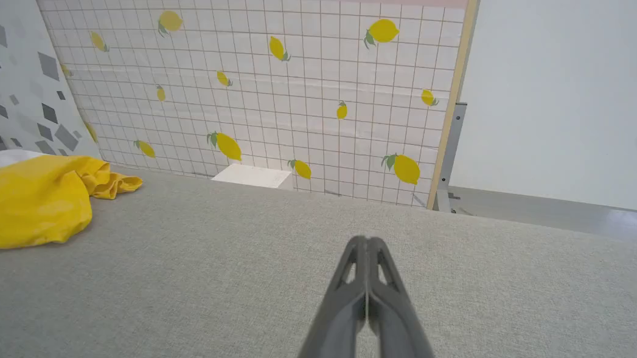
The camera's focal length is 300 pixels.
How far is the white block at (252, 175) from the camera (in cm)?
98.2
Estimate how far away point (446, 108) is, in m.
0.779
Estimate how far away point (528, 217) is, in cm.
107.0
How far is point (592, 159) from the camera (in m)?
0.926
